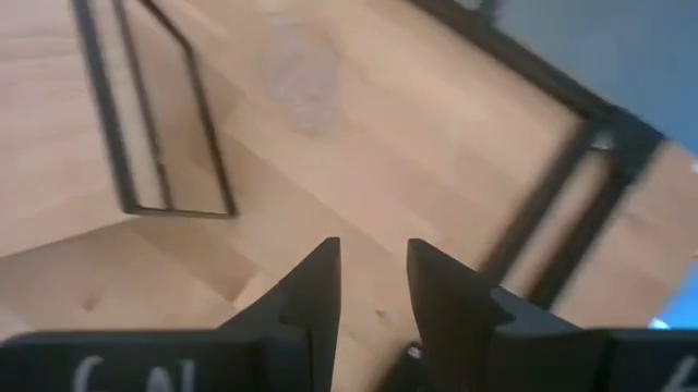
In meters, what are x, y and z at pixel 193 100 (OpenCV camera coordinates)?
(-0.172, -0.106, 0.393)

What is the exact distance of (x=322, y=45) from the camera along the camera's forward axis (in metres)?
0.399

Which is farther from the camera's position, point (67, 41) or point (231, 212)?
point (231, 212)

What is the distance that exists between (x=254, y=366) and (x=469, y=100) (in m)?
0.408

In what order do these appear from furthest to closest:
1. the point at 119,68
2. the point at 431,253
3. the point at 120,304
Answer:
the point at 120,304
the point at 119,68
the point at 431,253

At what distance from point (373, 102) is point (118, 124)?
255 millimetres

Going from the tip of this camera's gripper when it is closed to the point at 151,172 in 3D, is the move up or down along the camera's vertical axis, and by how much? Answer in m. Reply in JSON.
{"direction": "up", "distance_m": 0.034}

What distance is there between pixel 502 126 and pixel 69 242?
493mm

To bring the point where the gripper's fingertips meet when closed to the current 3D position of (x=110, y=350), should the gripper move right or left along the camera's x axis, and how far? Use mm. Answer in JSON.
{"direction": "left", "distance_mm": 34}

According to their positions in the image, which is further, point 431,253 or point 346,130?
point 346,130

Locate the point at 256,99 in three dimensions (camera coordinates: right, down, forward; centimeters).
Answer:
(-10.2, -10.7, 39.4)

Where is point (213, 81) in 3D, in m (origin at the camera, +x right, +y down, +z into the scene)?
(-0.151, -0.128, 0.395)

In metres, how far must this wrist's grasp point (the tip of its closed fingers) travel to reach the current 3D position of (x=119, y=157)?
0.182

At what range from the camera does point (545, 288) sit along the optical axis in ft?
1.224

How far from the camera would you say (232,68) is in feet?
1.299

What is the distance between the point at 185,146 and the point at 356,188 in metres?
0.193

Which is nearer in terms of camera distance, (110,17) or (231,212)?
(110,17)

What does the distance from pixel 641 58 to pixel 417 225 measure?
31.7 cm

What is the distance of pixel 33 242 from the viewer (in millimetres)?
229

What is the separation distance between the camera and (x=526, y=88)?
0.398 metres

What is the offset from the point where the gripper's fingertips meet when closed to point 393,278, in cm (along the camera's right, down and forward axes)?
(3.8, 7.0, 27.0)

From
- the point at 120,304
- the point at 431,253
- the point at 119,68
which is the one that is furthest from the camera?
the point at 120,304

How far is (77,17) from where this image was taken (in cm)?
20.1

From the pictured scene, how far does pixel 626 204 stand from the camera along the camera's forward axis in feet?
1.248

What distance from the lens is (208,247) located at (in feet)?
1.249

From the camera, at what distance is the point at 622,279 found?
1.226 feet

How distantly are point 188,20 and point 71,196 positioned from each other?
0.261 m
